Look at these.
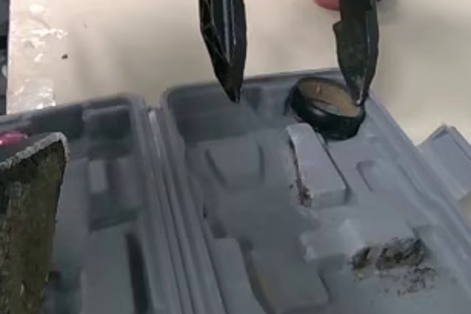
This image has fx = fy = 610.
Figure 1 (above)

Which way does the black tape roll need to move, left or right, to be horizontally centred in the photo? Left
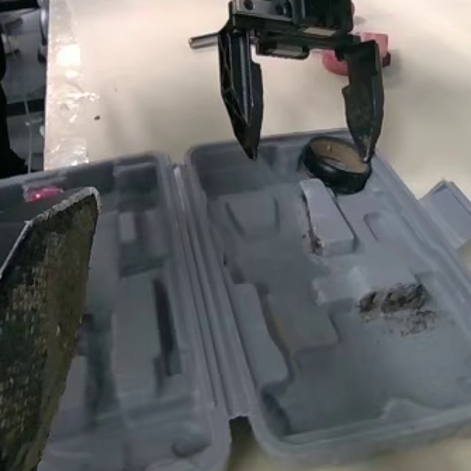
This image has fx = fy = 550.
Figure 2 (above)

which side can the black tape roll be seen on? Right
